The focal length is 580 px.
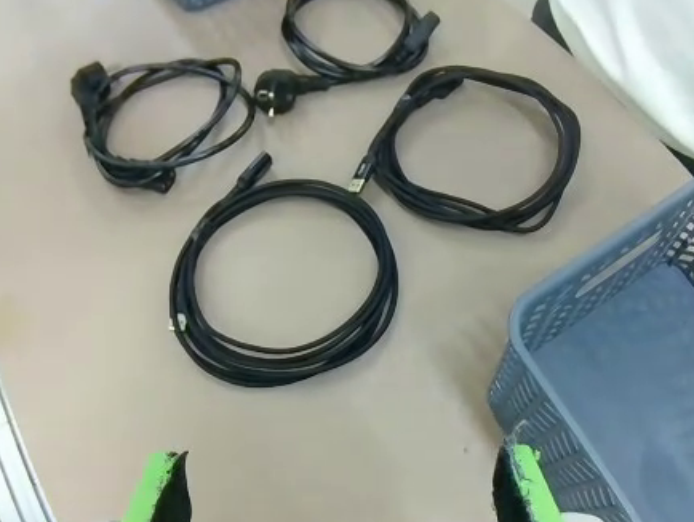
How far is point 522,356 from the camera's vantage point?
269 millimetres

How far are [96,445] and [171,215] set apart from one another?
0.193m

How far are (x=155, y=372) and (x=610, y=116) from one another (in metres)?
0.449

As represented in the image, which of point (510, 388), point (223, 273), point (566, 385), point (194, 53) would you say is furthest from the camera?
point (194, 53)

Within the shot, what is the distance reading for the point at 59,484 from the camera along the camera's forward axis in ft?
1.188

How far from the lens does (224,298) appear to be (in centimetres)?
42.3

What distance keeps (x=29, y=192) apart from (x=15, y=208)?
2.0 centimetres

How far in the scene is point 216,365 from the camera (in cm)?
39.4

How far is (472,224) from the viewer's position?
434mm

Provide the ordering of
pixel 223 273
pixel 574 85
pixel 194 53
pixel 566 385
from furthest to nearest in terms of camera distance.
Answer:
pixel 194 53 > pixel 574 85 > pixel 223 273 > pixel 566 385

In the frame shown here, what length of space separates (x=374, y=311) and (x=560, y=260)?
152 millimetres

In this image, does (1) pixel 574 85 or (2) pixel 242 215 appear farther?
(1) pixel 574 85

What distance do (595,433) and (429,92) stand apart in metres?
0.312

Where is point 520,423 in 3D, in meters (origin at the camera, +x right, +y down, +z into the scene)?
(0.105, 0.097, 0.329)

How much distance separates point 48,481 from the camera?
1.192ft

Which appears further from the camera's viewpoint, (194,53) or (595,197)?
(194,53)

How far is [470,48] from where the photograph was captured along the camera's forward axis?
21.12 inches

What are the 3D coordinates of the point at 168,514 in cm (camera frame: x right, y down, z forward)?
(-3.9, 5.4, 11.2)

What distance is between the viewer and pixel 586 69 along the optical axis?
1.703 feet

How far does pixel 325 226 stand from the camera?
447 millimetres

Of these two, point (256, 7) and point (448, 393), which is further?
point (256, 7)

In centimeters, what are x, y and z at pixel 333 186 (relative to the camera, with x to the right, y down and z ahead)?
(-1.1, -5.8, 44.8)

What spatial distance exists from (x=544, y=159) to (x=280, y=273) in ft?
0.789
